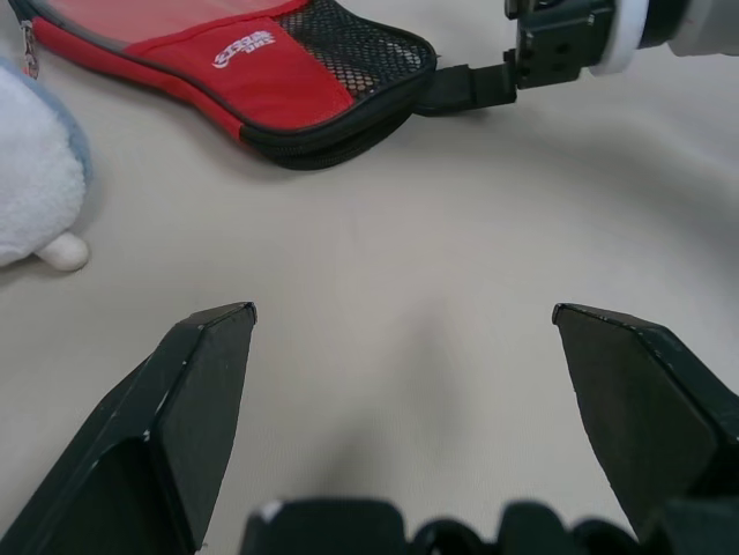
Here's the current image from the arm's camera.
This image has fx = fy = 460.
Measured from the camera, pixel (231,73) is 23 cm away.
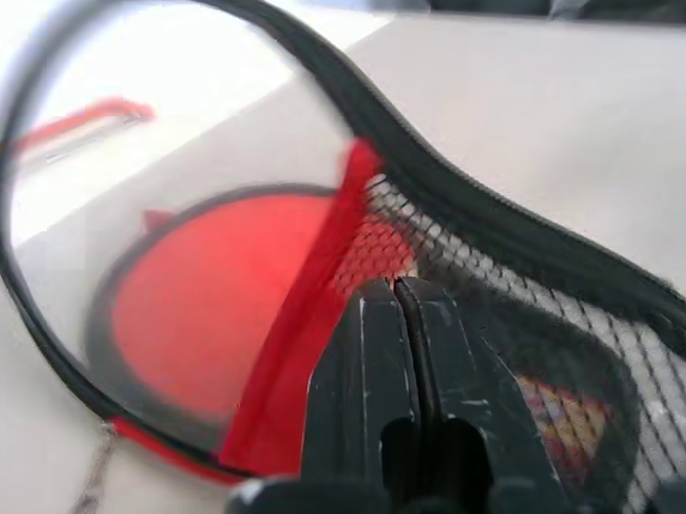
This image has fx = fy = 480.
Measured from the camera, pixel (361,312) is 7 cm away.
